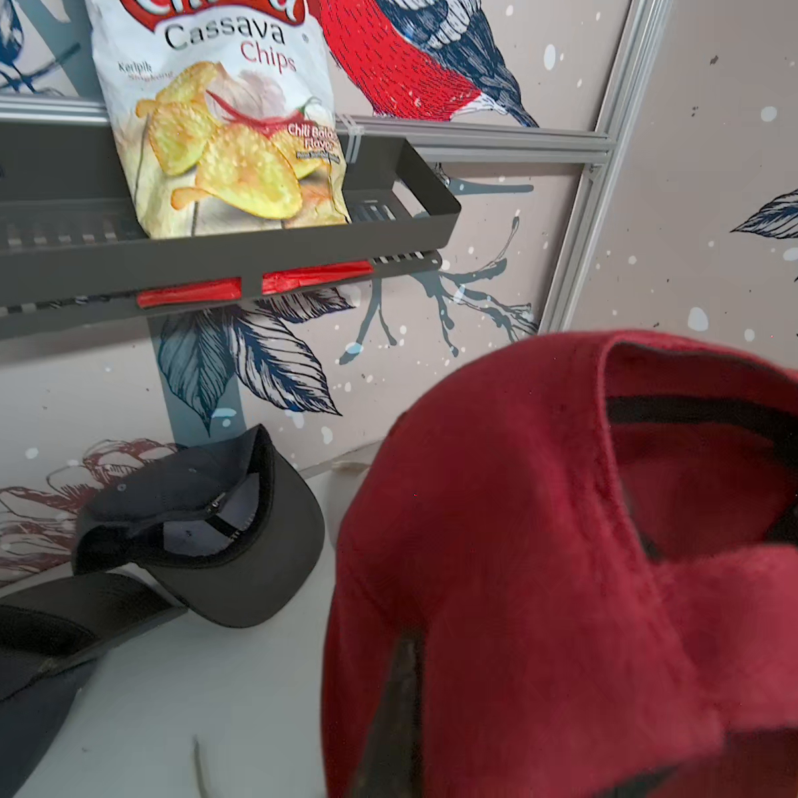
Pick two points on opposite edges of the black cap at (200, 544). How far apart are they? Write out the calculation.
Real size ≈ 20.5 cm
Edges: (152, 462), (248, 626)
Size in the image = sqrt((248 - 152)^2 + (626 - 462)^2) = 190 px
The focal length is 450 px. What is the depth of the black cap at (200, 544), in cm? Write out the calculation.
Depth = focal length * real size / size in the image = 450 * 20.5 / 190 = 48.6 cm
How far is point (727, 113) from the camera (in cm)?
58.0
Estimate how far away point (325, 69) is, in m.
0.37
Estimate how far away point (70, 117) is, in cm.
30.9
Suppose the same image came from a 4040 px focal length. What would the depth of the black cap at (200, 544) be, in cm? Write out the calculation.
Depth = focal length * real size / size in the image = 4040 * 20.5 / 190 = 435.9 cm
